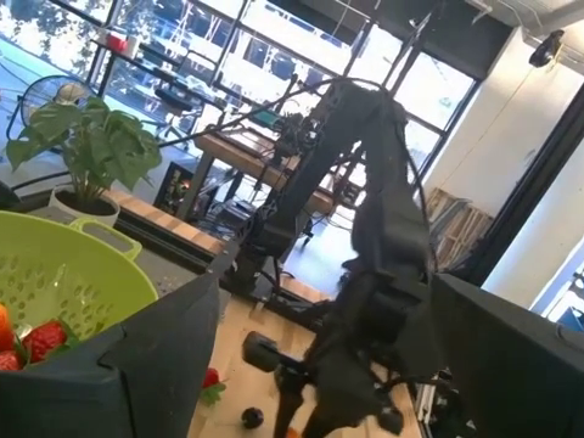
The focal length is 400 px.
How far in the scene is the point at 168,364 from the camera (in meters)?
0.072

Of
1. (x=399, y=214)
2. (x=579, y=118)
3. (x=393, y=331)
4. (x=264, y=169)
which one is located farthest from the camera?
(x=264, y=169)

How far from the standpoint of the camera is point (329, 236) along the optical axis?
12.576ft

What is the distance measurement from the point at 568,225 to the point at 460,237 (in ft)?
3.292

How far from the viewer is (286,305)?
2.357 ft

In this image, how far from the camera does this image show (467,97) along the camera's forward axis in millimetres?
3767

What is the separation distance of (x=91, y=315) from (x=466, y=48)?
4.384 metres

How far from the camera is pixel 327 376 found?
36.8 centimetres

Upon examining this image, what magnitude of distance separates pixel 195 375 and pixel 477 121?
4150 mm

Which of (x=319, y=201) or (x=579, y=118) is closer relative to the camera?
(x=579, y=118)

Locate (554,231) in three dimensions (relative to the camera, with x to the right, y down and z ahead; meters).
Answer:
(2.473, 0.120, 3.661)

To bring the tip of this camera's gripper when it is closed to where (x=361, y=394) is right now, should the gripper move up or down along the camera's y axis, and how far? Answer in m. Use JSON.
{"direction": "down", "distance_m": 0.135}

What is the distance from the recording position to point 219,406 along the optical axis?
0.462 m

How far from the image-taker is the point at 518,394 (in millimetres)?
71

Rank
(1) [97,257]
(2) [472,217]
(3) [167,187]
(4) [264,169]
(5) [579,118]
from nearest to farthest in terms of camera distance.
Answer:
(1) [97,257], (5) [579,118], (4) [264,169], (3) [167,187], (2) [472,217]

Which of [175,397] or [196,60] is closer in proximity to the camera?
[175,397]

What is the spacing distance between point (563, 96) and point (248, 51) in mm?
2984

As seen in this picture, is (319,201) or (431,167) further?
(431,167)

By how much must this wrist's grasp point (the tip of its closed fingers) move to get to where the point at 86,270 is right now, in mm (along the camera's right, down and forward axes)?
(-153, 16, 164)

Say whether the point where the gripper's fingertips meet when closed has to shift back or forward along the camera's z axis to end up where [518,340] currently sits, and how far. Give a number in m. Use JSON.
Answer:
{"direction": "back", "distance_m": 0.038}

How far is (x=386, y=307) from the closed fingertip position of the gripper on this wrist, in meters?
0.255

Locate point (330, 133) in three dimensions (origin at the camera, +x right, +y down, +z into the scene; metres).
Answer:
(0.057, -0.128, 0.589)

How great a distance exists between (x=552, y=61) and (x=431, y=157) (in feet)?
4.482

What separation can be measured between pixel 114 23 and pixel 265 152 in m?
2.848

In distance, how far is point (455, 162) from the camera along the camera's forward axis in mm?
3759

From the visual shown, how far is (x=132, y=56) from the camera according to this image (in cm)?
377.6

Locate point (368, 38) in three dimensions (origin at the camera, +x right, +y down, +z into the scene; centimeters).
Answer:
(74.2, -176.1, 383.6)
